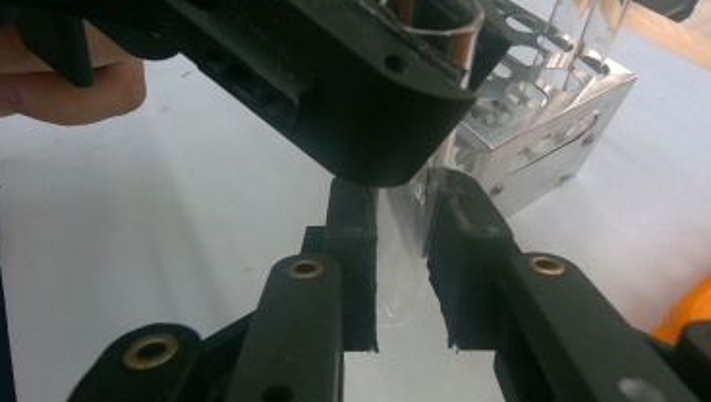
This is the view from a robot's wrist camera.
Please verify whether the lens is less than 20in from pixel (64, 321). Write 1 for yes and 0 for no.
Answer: 1
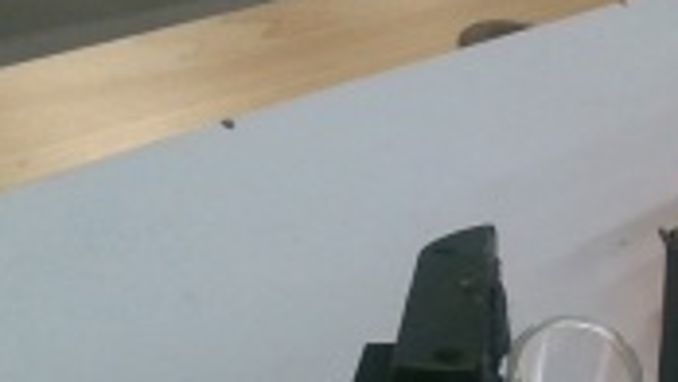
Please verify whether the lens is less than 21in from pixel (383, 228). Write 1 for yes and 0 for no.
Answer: 1
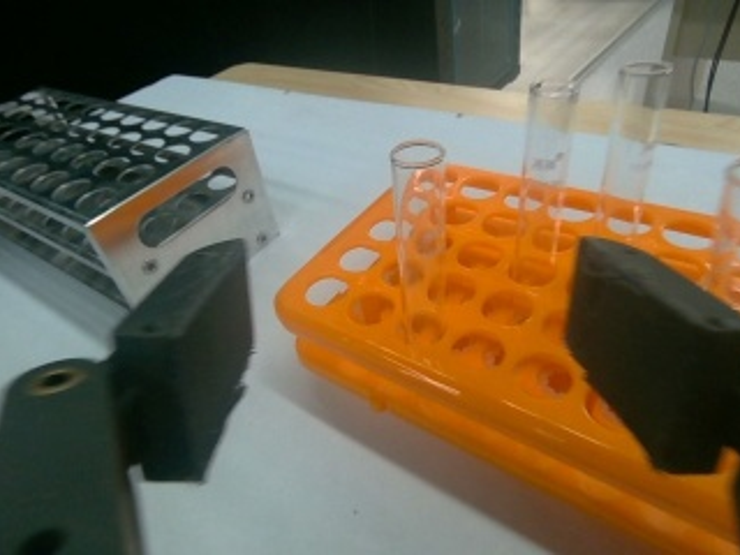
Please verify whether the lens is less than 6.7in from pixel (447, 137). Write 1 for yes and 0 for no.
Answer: 0
